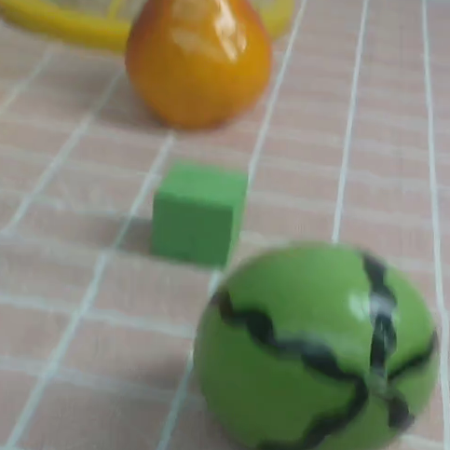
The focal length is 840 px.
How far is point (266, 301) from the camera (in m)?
0.239
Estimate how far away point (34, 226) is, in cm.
38.2
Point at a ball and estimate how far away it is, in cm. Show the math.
Location: (314, 349)
Edges: (223, 424), (409, 282)
Size in pixels = sqrt((409 - 223)^2 + (424 - 282)^2) = 234 px
Physical size: about 7.0 cm
Distance = focal length * physical size / size in pixels = 840 * 7.0 / 234 = 25.1 cm
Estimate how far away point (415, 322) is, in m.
0.245
